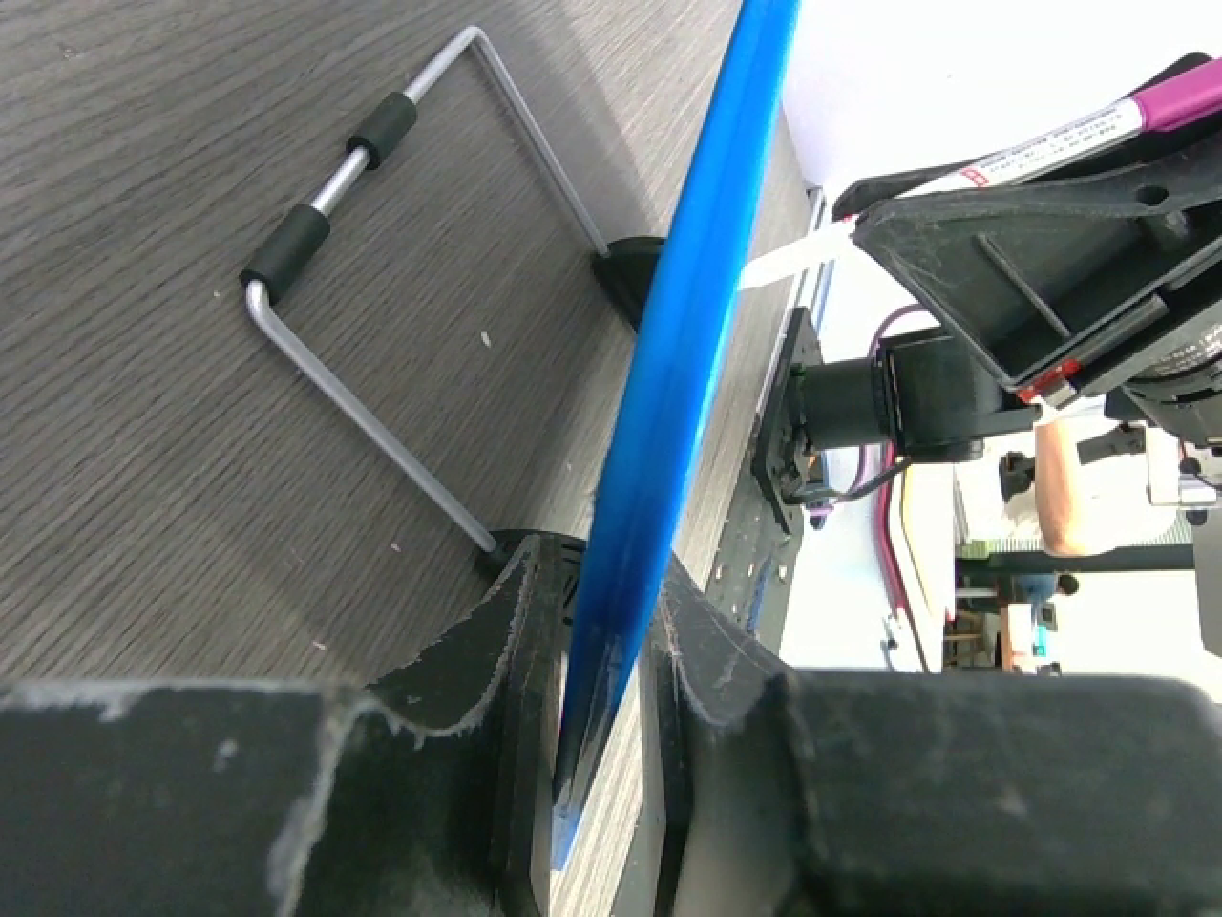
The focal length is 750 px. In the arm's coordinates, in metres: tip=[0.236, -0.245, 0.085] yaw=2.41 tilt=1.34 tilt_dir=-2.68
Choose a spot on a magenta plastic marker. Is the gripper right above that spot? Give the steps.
Magenta plastic marker: pixel (1180, 100)
Going straight down, the gripper lands at: (339, 576)
Gap right in the picture: about 0.109 m
Gap up in the picture: about 0.130 m
Picture right, in the arm's axes = (cos(yaw), sin(yaw)) = (cos(2.41), sin(2.41)) = (-0.744, 0.668)
Picture up, in the arm's axes = (-sin(yaw), cos(yaw)) = (-0.668, -0.744)
Move = gap right * picture right + gap up * picture up = 0.109 * (-0.744, 0.668) + 0.130 * (-0.668, -0.744) = (-0.168, -0.024) m
Goal = tip + move = (0.236, -0.245) + (-0.168, -0.024) = (0.068, -0.269) m
Distance to move = sqrt((-0.168)^2 + (-0.024)^2) = 0.170 m
Lined up (within 0.02 m)? 0.170 >= 0.02, so no
